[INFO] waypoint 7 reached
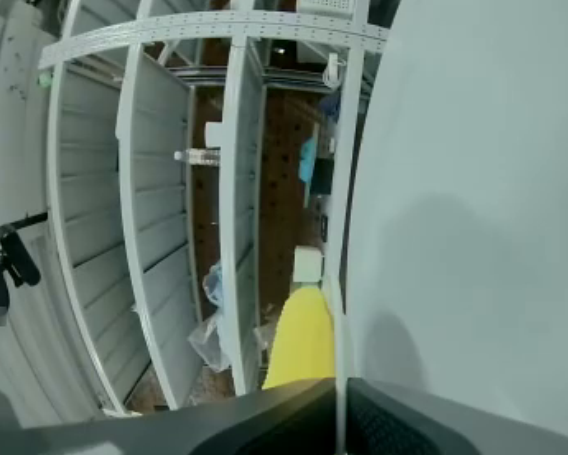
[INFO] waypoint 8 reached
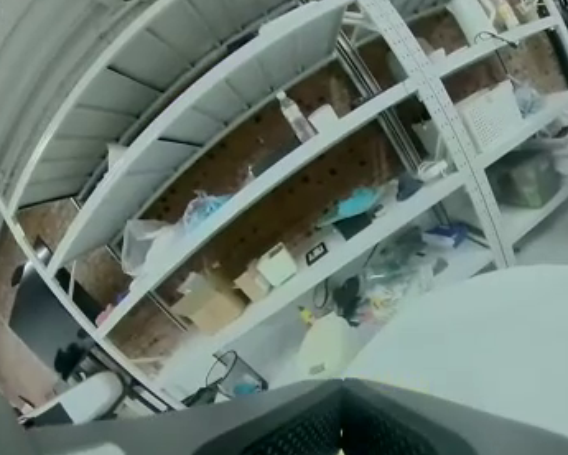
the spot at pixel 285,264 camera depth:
108 cm
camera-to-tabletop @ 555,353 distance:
14 cm
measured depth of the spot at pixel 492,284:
28 cm
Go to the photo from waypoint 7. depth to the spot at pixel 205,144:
151 cm
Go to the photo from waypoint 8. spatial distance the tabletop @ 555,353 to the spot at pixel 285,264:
97 cm
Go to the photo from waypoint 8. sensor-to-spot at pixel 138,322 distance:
189 cm
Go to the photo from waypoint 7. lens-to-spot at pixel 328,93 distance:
133 cm
